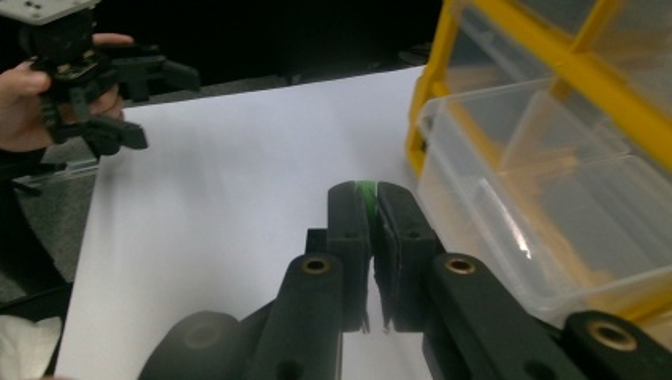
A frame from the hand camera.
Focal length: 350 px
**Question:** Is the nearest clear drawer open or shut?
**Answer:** Open.

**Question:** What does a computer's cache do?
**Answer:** It keeps frequently used data close at hand so it can be accessed faster.

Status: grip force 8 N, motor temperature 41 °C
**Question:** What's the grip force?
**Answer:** The grip force is 8 N.

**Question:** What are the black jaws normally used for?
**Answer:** They are used for gripping and holding objects.

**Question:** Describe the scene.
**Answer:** A black gripper is in the foreground above a white surface, with something green between its fingertips. On the right is a yellow-framed unit with clear plastic compartments. At the upper left, a hand is next to another black gripper.

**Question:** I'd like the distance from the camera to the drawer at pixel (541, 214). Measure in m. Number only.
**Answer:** 0.228

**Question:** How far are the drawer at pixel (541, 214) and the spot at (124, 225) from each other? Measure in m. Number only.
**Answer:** 0.390

